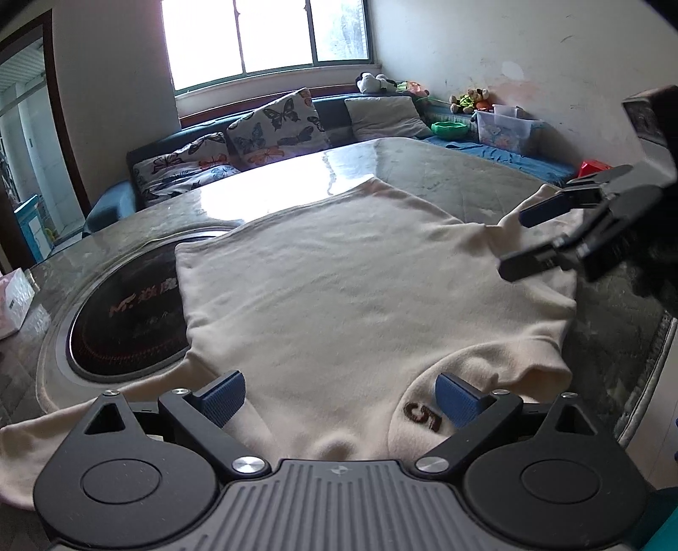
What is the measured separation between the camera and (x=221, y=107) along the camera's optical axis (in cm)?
193.2

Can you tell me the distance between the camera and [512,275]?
0.613 feet

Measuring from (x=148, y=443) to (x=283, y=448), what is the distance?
8.9 cm

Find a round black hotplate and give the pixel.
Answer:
(127,305)

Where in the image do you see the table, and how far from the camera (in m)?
[458, 178], 0.443 m

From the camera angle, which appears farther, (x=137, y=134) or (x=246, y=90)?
(x=246, y=90)

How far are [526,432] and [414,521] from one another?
0.177 ft

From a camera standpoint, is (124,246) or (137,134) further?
(137,134)

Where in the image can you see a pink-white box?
(15,303)

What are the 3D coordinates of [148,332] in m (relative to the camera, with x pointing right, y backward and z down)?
(-0.169, -0.241, 0.030)

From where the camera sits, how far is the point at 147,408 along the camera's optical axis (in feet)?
0.267

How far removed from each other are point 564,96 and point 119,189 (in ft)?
8.840

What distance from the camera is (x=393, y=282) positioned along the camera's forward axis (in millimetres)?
248

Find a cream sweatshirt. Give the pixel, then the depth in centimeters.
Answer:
(339, 280), 25.7 centimeters

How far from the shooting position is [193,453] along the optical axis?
0.061 metres

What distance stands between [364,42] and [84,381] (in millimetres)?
3557

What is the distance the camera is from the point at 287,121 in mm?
1771

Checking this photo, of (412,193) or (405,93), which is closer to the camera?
(412,193)

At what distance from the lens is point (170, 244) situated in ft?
1.217

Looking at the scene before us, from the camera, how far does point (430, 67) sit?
210.3cm

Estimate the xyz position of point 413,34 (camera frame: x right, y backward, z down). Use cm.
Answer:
(65.8, -200.6, -233.9)
